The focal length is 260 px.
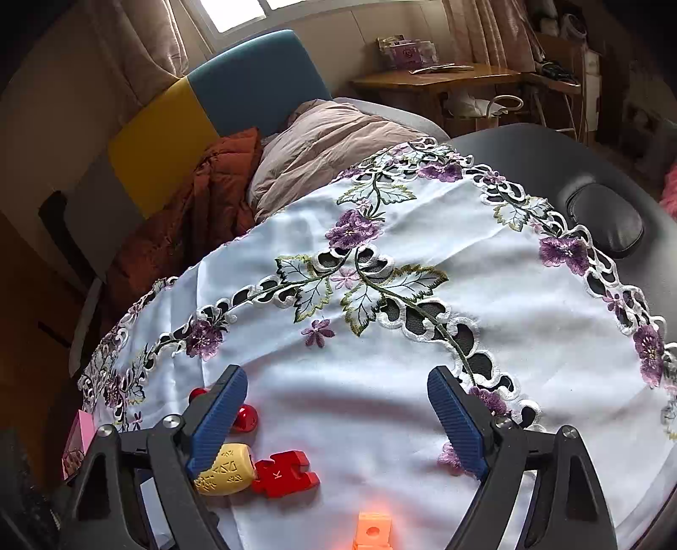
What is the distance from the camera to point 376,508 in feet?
0.418

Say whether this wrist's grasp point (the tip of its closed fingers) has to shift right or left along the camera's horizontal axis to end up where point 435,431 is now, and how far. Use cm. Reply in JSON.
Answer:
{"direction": "right", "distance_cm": 6.4}

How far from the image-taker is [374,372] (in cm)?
18.6

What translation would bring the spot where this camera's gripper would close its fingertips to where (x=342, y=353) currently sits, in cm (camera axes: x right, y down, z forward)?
(0.3, 0.9, 7.5)

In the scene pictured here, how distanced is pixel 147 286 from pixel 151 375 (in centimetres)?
32.7

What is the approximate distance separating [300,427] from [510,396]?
15.4 cm

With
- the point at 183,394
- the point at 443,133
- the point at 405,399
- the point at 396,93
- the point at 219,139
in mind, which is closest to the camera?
the point at 405,399

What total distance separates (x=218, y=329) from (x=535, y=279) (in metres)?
0.317

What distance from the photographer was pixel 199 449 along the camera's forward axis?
2.49 inches

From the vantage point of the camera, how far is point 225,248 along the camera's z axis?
1.159 feet

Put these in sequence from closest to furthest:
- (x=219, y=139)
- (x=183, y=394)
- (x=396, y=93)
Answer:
(x=183, y=394), (x=219, y=139), (x=396, y=93)

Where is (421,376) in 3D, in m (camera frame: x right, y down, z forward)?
(0.060, 0.057, 0.171)

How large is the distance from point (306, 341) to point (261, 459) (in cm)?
10.9

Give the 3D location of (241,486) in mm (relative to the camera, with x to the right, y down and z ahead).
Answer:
(-71, 143, 147)

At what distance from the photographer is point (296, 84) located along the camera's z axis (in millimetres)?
603

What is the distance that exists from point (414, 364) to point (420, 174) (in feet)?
0.800

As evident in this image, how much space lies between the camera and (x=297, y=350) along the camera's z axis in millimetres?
219

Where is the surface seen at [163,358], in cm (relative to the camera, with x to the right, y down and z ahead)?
(-21.6, 7.8, 26.7)

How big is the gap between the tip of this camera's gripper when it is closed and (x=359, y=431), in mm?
70

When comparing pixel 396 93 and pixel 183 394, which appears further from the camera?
pixel 396 93

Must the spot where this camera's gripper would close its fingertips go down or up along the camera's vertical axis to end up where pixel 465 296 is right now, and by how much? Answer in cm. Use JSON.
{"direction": "up", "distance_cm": 3.6}

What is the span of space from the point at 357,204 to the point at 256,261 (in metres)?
0.141

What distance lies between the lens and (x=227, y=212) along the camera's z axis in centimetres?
50.0

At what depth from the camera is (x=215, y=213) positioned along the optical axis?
0.505 m

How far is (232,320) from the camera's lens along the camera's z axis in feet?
0.866

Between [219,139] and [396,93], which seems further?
[396,93]

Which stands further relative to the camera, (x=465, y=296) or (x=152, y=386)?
(x=152, y=386)
